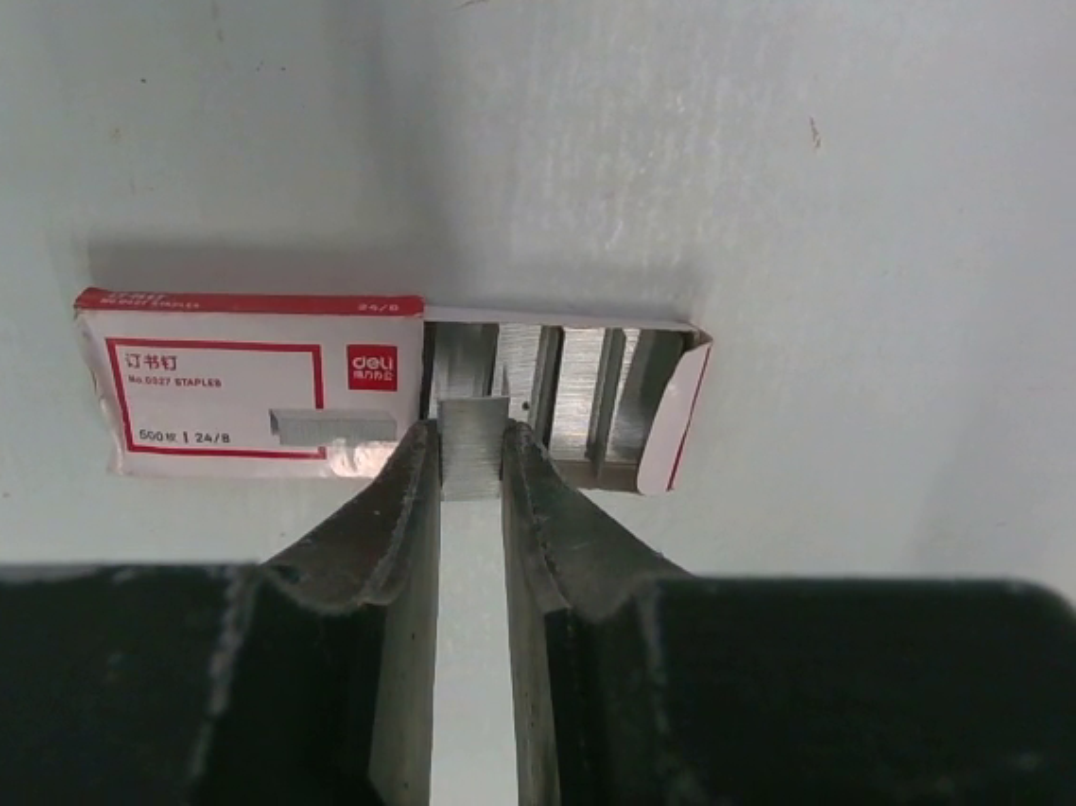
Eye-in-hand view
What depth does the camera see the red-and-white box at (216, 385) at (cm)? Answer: 14.4
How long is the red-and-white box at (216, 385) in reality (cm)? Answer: 6.3
